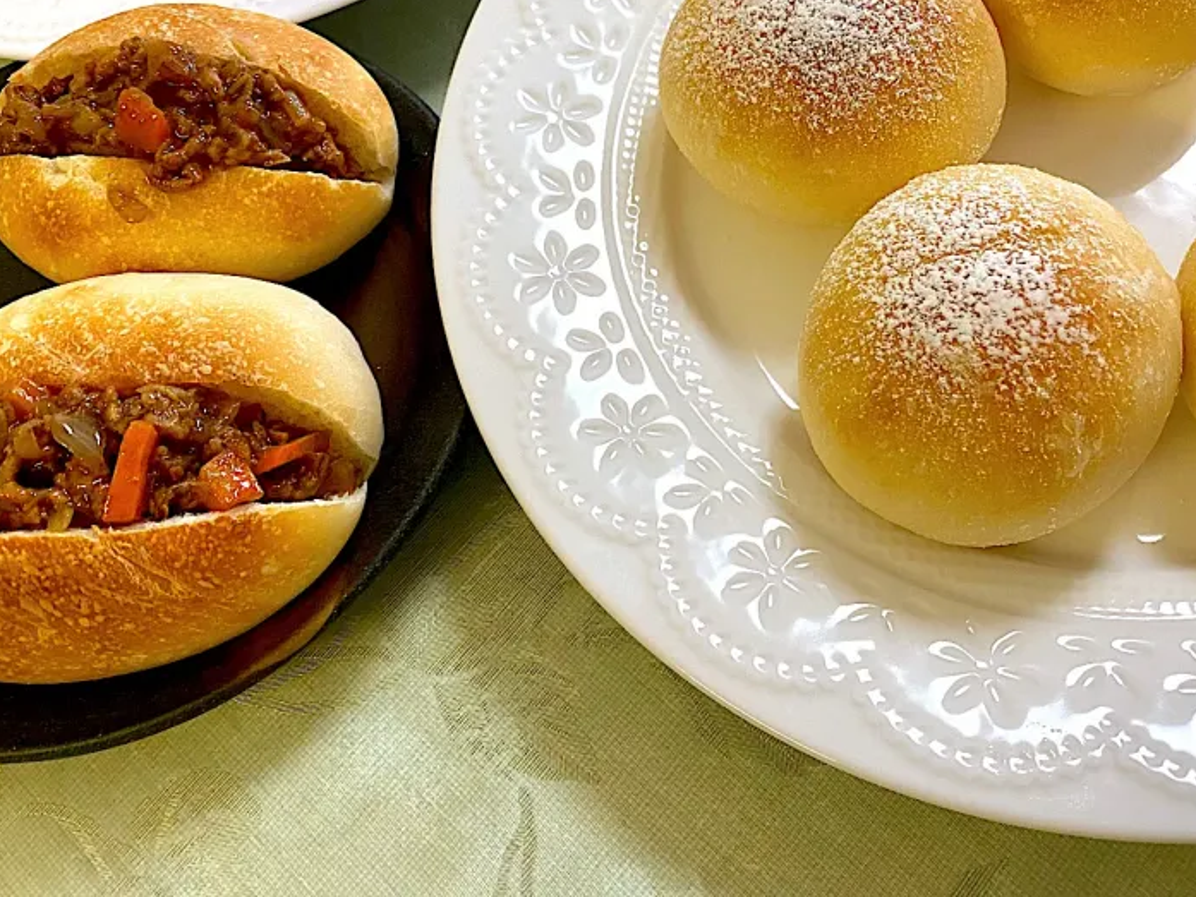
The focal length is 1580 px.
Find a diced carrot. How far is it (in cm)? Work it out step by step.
Location: (131, 474)
Edges: (117, 522), (144, 422)
Apparent size = √((144 - 117)² + (522 - 422)²) = 104 px
True size ≈ 2.0 cm
Distance from the camera = focal length × true size / apparent size = 1580 × 2.0 / 104 = 30.4 cm
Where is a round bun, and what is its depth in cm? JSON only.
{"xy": [220, 204], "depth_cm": 35.0}
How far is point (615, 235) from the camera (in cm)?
34.9
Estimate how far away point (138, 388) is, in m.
0.321
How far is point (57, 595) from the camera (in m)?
0.304
